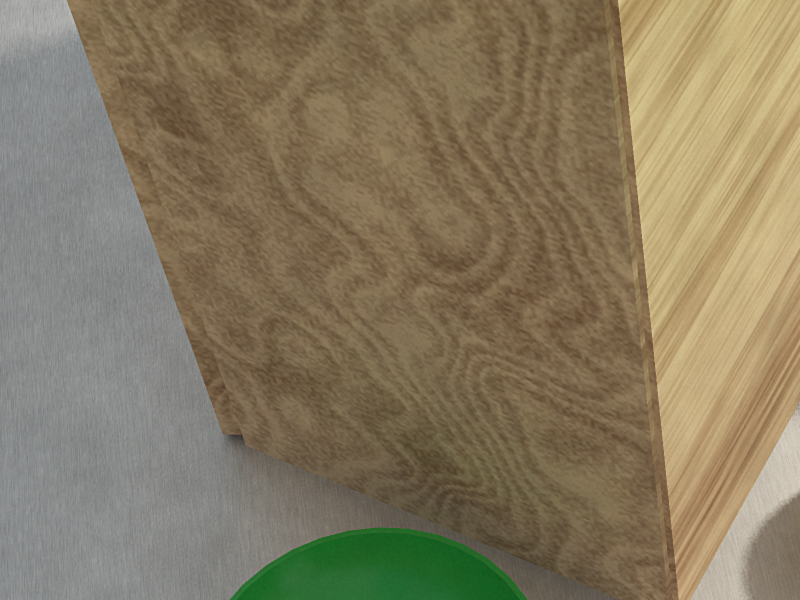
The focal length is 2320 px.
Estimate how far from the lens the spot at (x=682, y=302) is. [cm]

97.2

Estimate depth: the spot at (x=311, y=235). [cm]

102.5

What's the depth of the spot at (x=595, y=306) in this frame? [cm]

94.9

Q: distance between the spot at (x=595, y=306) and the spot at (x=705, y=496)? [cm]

18.5

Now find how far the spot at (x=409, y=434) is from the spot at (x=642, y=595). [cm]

13.7

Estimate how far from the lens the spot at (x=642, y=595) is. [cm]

112.2

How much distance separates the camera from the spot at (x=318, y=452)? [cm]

118.8

